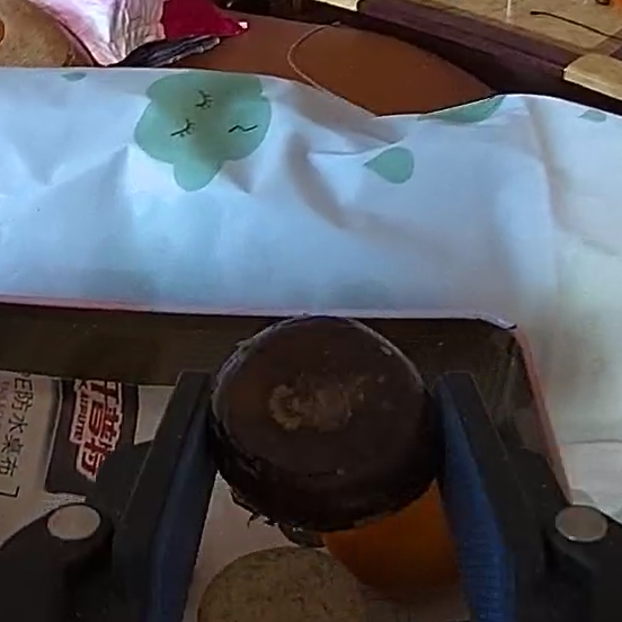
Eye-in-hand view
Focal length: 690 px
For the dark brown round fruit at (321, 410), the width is 0.035 m.
